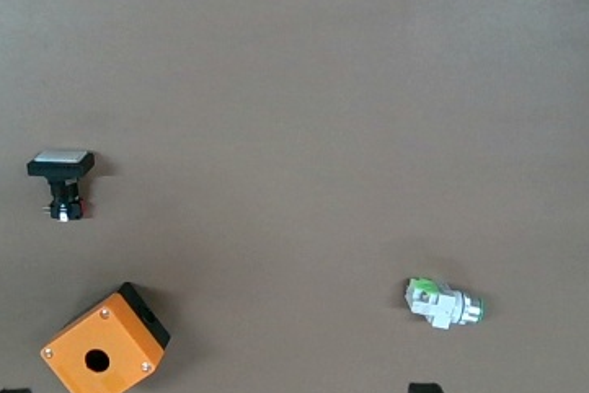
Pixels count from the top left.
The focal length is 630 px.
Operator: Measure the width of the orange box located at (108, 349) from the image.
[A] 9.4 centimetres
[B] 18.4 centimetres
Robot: A
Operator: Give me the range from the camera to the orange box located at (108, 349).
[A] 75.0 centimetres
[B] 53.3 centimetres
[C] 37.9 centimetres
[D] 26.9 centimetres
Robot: B
